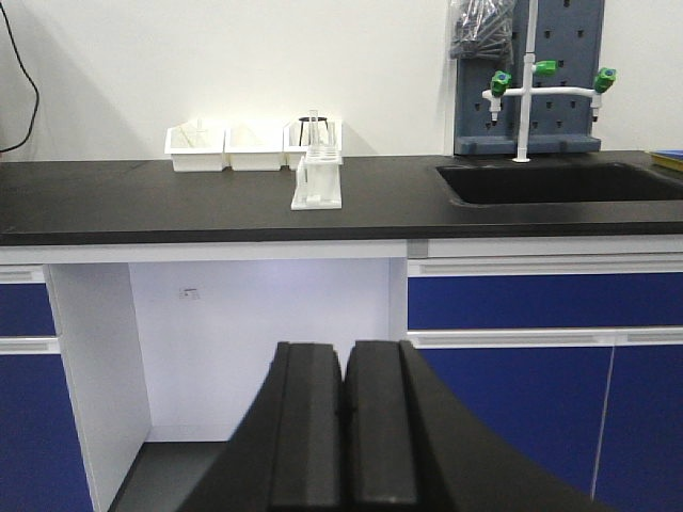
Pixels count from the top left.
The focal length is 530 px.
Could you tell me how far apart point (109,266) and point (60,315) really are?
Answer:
About 22 centimeters.
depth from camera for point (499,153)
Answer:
About 152 centimeters.
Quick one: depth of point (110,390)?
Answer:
About 123 centimeters.
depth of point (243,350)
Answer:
About 138 centimeters.
